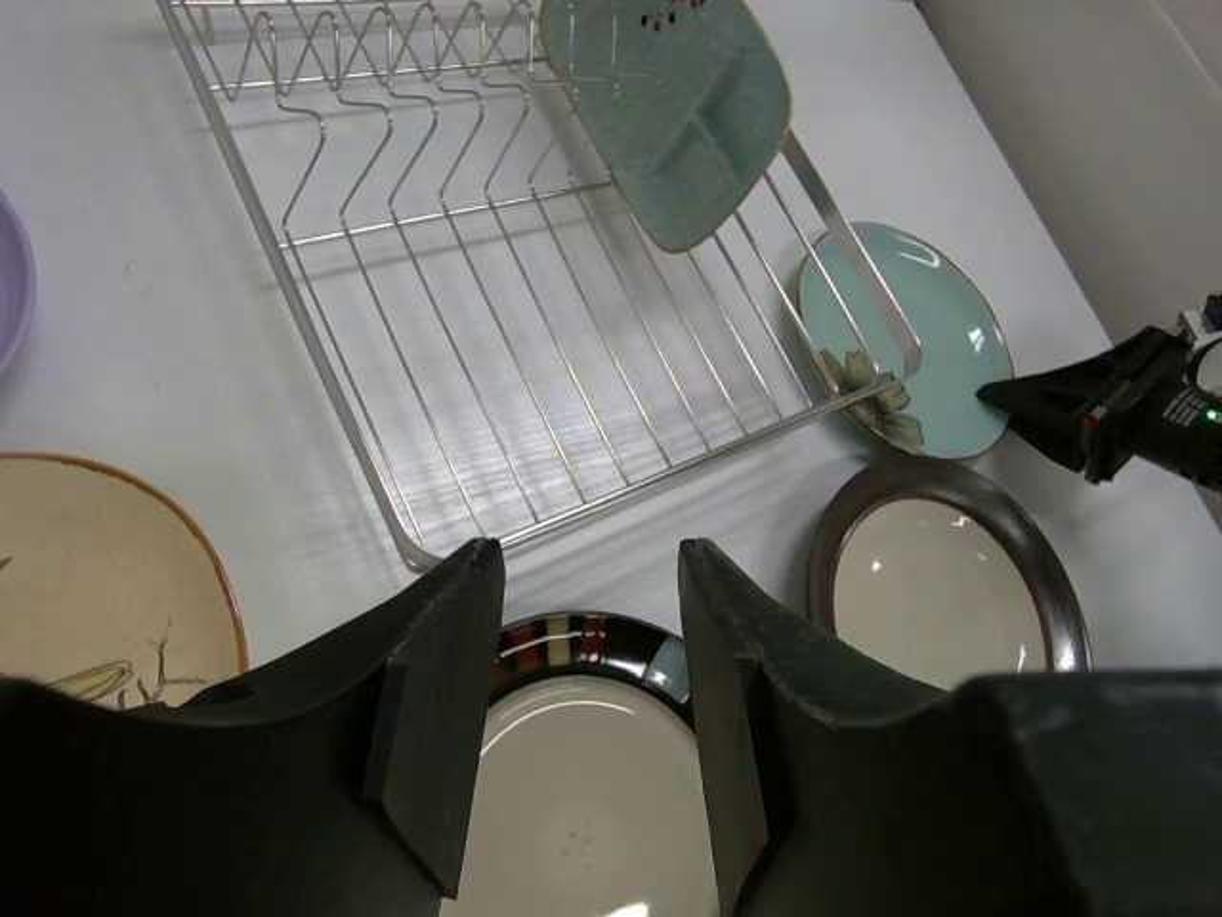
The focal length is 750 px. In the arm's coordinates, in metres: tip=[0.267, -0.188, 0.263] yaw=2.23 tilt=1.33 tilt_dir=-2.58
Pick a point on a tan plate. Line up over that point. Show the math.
Tan plate: pixel (117, 597)
Spot straight below the gripper: (427, 702)
Error right in the picture: about -0.141 m
Error up in the picture: about 0.038 m
Picture right, in the arm's axes = (cos(yaw), sin(yaw)) = (cos(2.23), sin(2.23)) = (-0.612, 0.790)
Picture up, in the arm's axes = (-sin(yaw), cos(yaw)) = (-0.790, -0.612)
Move = error right * picture right + error up * picture up = -0.141 * (-0.612, 0.790) + 0.038 * (-0.790, -0.612) = (0.056, -0.135) m
Target = tip + move = (0.267, -0.188) + (0.056, -0.135) = (0.323, -0.323) m
Length of the move = sqrt(0.056^2 + (-0.135)^2) = 0.146 m
Lined up to begin with (within 0.02 m)? 0.146 >= 0.02, so no
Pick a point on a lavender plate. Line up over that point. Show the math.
Lavender plate: pixel (14, 243)
Spot straight below the gripper: (427, 702)
Error right in the picture: about -0.219 m
Error up in the picture: about 0.202 m
Picture right, in the arm's axes = (cos(yaw), sin(yaw)) = (cos(2.23), sin(2.23)) = (-0.612, 0.790)
Picture up, in the arm's axes = (-sin(yaw), cos(yaw)) = (-0.790, -0.612)
Move = error right * picture right + error up * picture up = -0.219 * (-0.612, 0.790) + 0.202 * (-0.790, -0.612) = (-0.026, -0.297) m
Target = tip + move = (0.267, -0.188) + (-0.026, -0.297) = (0.241, -0.485) m
Length of the move = sqrt((-0.026)^2 + (-0.297)^2) = 0.298 m
Lined up to begin with (within 0.02 m)? 0.298 >= 0.02, so no
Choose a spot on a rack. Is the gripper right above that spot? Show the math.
Rack: pixel (527, 367)
Spot straight below the gripper: (427, 702)
Error right in the picture: about 0.041 m
Error up in the picture: about 0.195 m
Picture right, in the arm's axes = (cos(yaw), sin(yaw)) = (cos(2.23), sin(2.23)) = (-0.612, 0.790)
Picture up, in the arm's axes = (-sin(yaw), cos(yaw)) = (-0.790, -0.612)
Move = error right * picture right + error up * picture up = 0.041 * (-0.612, 0.790) + 0.195 * (-0.790, -0.612) = (-0.179, -0.087) m
Target = tip + move = (0.267, -0.188) + (-0.179, -0.087) = (0.088, -0.275) m
Length of the move = sqrt((-0.179)^2 + (-0.087)^2) = 0.199 m
Lined up (within 0.02 m)? 0.199 >= 0.02, so no
